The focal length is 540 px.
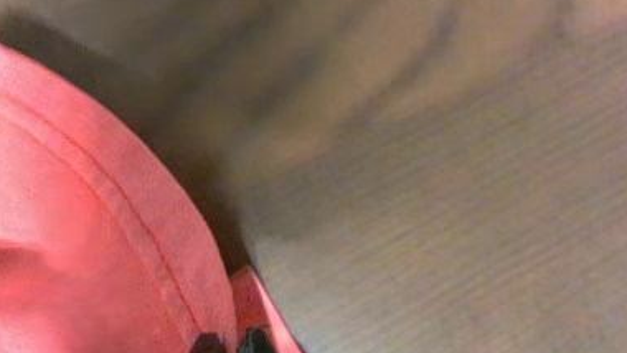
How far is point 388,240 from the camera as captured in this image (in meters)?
0.171

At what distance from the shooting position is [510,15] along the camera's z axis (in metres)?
0.179

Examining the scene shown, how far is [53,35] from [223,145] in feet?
0.202

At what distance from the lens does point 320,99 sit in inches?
6.59

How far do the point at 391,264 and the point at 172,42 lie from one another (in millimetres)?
96

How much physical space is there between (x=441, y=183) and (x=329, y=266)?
0.043 m

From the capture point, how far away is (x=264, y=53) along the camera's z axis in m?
0.164

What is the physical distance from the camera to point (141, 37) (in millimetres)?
157

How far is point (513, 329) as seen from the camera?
0.587ft

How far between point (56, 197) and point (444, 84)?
12.2 cm

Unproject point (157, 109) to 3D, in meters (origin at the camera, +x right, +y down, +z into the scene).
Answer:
(-0.047, -0.020, 0.158)

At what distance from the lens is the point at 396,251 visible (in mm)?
172

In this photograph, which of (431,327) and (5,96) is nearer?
(5,96)

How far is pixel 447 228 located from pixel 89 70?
0.396 feet

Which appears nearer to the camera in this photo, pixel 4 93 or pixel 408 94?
pixel 4 93

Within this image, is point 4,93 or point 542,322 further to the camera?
point 542,322

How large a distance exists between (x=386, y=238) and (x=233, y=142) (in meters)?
0.056

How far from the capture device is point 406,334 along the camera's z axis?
0.172 metres

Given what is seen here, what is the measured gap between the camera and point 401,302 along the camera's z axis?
17.2 centimetres

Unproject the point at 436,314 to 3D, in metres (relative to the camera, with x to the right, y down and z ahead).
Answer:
(0.037, 0.043, 0.174)

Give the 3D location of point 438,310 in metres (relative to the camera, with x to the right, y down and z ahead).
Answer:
(0.038, 0.042, 0.174)
